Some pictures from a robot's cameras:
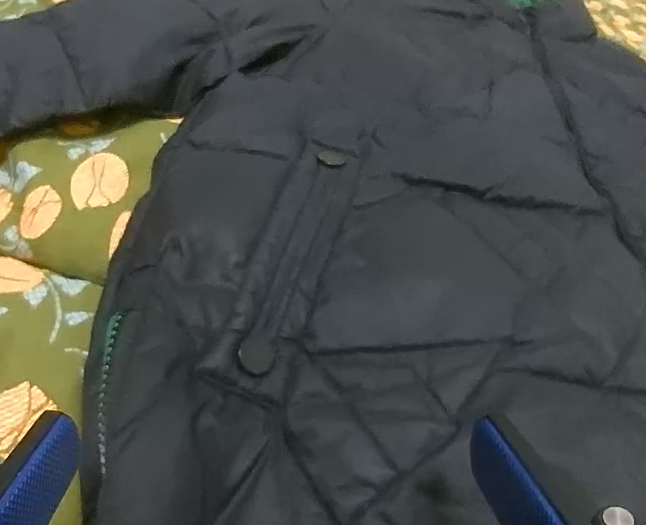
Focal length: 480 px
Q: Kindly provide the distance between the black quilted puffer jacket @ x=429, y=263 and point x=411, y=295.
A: 20 mm
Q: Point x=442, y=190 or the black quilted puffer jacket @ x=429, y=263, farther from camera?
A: point x=442, y=190
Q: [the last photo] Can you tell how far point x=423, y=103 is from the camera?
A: 291 mm
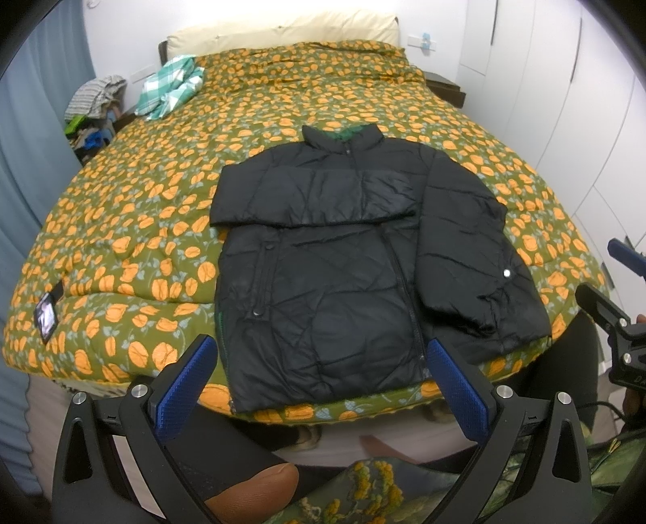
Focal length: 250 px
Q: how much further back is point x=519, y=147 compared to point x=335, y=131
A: 462 mm
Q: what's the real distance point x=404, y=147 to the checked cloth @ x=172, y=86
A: 1401 mm
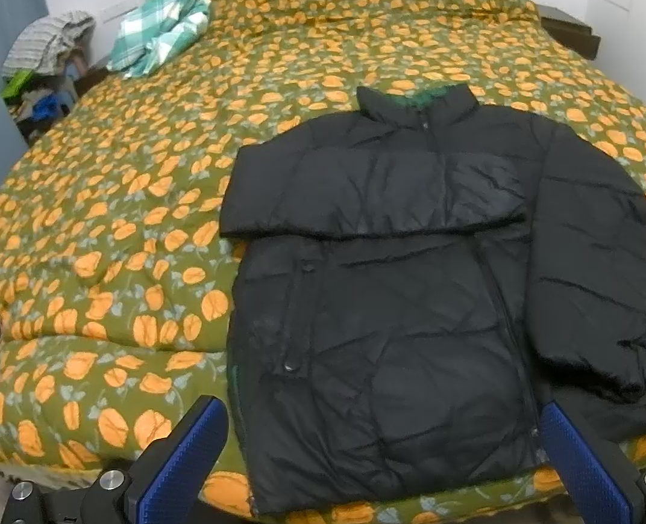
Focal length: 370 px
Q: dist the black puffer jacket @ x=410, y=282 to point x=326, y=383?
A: 128 mm
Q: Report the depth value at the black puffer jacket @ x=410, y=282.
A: 354 mm
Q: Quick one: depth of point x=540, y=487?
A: 230 mm
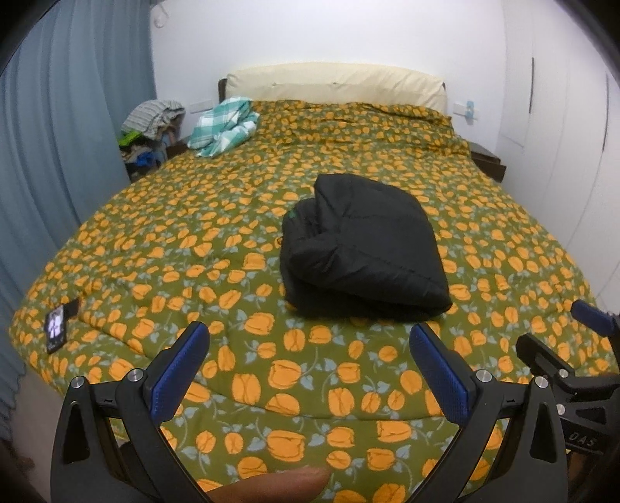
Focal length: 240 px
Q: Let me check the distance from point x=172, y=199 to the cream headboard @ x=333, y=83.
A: 1263 mm
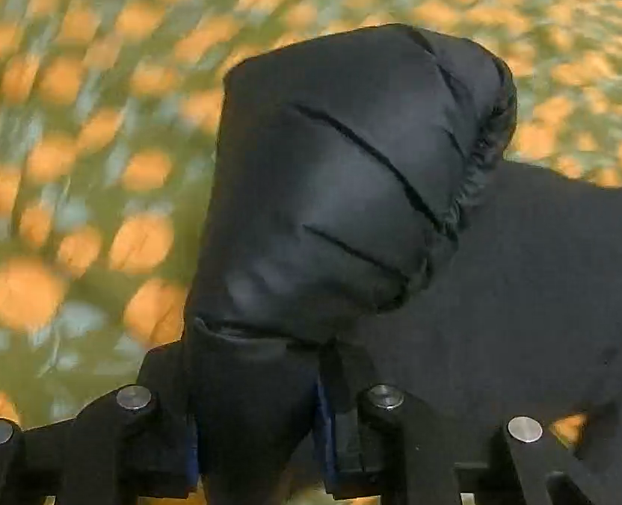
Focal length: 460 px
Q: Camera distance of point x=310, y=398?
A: 94 mm
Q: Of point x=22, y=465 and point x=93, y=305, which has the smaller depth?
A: point x=22, y=465
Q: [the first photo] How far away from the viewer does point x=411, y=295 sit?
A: 183 mm
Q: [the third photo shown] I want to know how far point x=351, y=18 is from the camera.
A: 1139 mm
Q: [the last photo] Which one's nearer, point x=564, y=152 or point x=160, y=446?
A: point x=160, y=446
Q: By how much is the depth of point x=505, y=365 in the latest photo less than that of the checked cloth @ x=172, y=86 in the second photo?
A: 727 mm
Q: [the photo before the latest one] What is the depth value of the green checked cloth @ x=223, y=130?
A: 1187 mm
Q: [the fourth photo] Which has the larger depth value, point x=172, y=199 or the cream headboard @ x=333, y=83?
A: the cream headboard @ x=333, y=83
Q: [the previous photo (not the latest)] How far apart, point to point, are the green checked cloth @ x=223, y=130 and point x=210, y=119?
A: 114 mm
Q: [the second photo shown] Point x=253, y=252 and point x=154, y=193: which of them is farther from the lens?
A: point x=154, y=193
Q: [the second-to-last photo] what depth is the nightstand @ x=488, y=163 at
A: 1172 mm
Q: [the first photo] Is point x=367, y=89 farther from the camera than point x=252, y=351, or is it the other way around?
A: point x=367, y=89
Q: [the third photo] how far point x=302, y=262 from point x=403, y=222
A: 120 mm
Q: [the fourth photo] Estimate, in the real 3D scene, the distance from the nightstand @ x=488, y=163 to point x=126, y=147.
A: 2656 mm
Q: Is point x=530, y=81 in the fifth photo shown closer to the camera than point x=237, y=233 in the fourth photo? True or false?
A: true
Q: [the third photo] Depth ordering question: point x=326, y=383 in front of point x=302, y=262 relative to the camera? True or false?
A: true
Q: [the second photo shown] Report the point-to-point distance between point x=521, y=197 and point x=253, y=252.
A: 673 mm
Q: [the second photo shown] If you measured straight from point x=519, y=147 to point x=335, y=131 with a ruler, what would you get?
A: 1422 mm
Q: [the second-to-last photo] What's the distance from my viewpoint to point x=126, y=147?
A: 1326 mm
